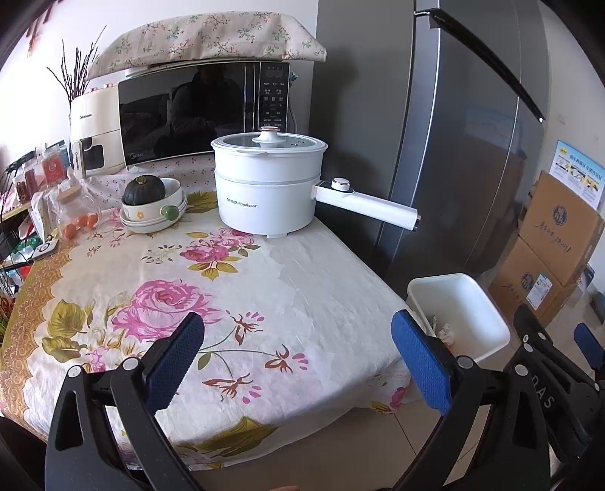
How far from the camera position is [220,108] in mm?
482

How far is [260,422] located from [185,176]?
0.61 metres

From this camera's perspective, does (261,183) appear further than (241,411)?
Yes

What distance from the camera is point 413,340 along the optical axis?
0.278ft

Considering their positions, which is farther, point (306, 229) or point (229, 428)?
point (306, 229)

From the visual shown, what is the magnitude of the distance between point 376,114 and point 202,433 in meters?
0.65

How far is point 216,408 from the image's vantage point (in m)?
0.20

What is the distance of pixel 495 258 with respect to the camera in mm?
806

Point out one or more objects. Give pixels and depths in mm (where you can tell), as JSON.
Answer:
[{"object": "floral tablecloth", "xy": [265, 287], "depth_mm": 351}, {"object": "squash", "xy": [144, 191], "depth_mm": 408}, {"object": "jar", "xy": [78, 212]}, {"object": "microwave", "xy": [200, 113], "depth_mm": 474}, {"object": "white electric pot", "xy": [270, 185], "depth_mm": 387}]

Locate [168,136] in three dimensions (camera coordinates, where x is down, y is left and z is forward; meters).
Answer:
(-0.290, 0.330, 0.479)

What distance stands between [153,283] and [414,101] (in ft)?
1.89

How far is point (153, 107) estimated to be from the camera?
41.3 cm

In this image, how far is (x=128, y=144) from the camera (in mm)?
439

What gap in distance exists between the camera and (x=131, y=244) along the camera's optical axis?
0.41 meters

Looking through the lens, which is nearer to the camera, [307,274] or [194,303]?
[194,303]

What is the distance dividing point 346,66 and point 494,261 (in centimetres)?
105.2

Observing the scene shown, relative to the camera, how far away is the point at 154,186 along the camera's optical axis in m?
0.43

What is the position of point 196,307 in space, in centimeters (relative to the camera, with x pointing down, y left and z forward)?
(8.2, 14.6, 30.7)
